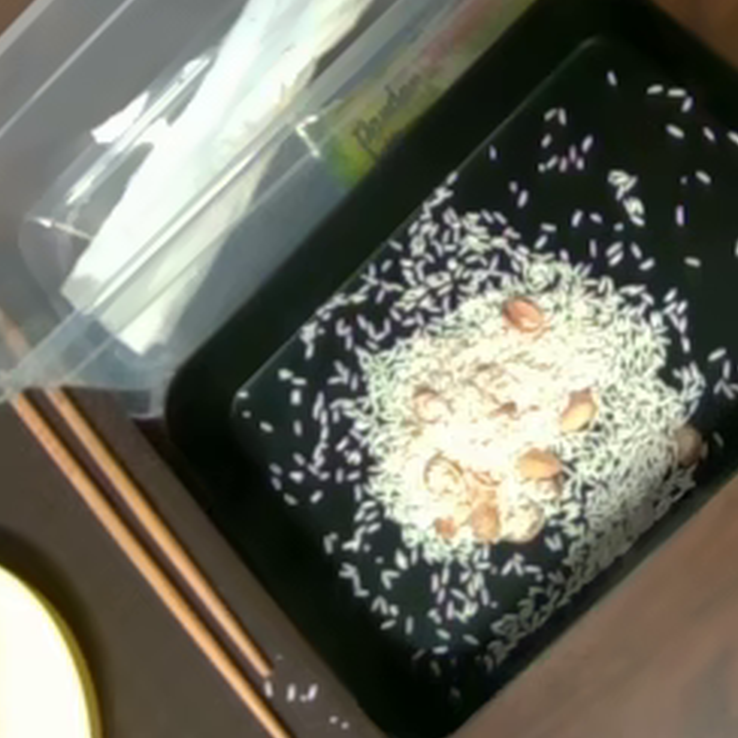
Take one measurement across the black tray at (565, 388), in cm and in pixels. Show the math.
Actual size ~ 19.0 cm
Opposite edges: (361, 184), (689, 512)
Size in pixels = sqrt((689 - 361)**2 + (512 - 184)**2) = 464 px
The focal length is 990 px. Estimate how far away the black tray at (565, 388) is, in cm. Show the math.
Depth = focal length * actual size / size in pixels = 990 * 19.0 / 464 = 40.5 cm
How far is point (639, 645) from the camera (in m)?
0.375
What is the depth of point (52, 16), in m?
0.443
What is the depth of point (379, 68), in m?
0.399
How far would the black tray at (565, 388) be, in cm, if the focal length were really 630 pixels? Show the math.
Depth = focal length * actual size / size in pixels = 630 * 19.0 / 464 = 25.8 cm
